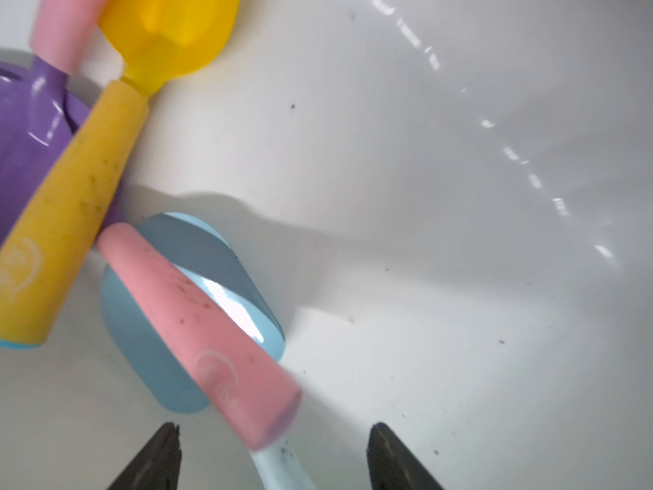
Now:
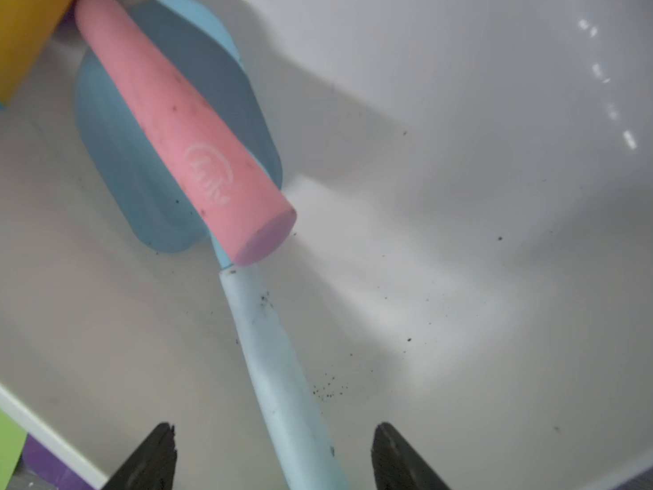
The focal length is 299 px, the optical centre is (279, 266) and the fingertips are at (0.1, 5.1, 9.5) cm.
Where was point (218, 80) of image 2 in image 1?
[210, 261]
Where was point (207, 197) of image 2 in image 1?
[219, 398]
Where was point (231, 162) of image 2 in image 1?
[235, 363]
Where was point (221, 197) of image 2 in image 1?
[231, 400]
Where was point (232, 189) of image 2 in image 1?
[240, 391]
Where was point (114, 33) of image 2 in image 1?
[129, 258]
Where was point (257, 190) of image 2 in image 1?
[262, 385]
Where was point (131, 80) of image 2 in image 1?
[144, 297]
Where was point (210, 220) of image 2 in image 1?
[226, 417]
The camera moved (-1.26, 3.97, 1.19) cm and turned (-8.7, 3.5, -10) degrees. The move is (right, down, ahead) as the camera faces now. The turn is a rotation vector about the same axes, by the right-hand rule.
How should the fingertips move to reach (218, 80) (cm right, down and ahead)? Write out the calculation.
In image 1: (210, 261)
Lens distortion: small, but non-square pixels can throw off triangulation
Depth by eye: about 11.5 cm
Right of the camera: about -2.4 cm
Down from the camera: about -6.7 cm
Offset = (right, down, depth) - fingertips = (-2.4, -6.7, 11.5) - (0.1, 5.1, 9.5) = (-2.5, -11.8, 2.0) cm
Between the fingers? no
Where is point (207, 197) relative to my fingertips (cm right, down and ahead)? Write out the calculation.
In image 1: (219, 398)
Lens distortion: small, but non-square pixels can throw off triangulation
Depth by eye: about 9.6 cm
Right of the camera: about -2.3 cm
Down from the camera: about -2.0 cm
Offset = (right, down, depth) - fingertips = (-2.3, -2.0, 9.6) - (0.1, 5.1, 9.5) = (-2.4, -7.1, 0.1) cm
Between the fingers? no
